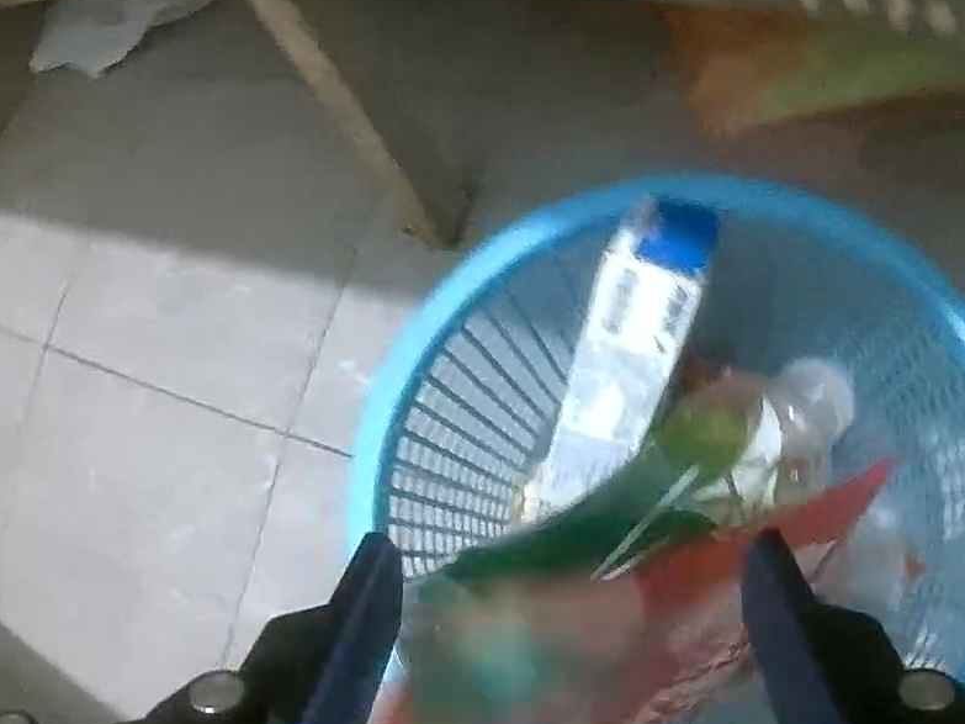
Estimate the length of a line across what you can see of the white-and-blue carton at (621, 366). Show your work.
Actual span ≈ 3.6 cm
Endpoints: (573, 351), (670, 383)
Span in the image = √((670 - 573)² + (383 - 351)²) = 102 px
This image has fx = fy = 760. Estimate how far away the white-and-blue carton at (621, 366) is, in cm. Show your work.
Depth = focal length · actual span / span in the image = 760 · 3.6 / 102 = 26.8 cm
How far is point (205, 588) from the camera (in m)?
0.482
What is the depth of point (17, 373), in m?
0.564
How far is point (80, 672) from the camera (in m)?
0.475
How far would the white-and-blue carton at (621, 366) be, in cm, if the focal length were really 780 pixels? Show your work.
Depth = focal length · actual span / span in the image = 780 · 3.6 / 102 = 27.5 cm
